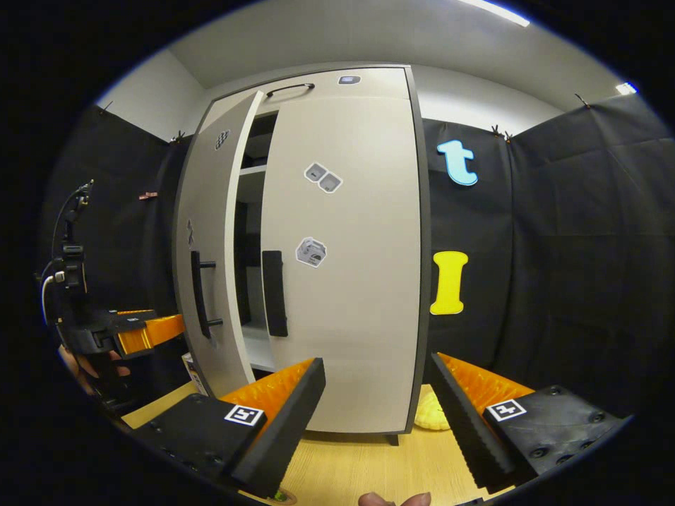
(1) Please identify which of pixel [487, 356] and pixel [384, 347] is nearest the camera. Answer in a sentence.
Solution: That's pixel [384, 347].
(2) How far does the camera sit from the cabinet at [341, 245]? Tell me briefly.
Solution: 322 mm from the camera.
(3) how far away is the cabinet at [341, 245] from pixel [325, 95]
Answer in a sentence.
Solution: It comes to 376 mm.
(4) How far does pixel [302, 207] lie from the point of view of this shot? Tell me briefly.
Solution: About 327 mm.
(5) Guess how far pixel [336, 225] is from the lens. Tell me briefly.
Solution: 323 mm, roughly.
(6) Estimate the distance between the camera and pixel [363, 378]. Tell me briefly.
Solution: Approximately 321 mm.
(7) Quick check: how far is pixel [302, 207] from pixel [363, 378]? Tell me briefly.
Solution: About 326 mm apart.
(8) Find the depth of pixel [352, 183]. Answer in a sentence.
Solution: The camera is 324 mm from pixel [352, 183].
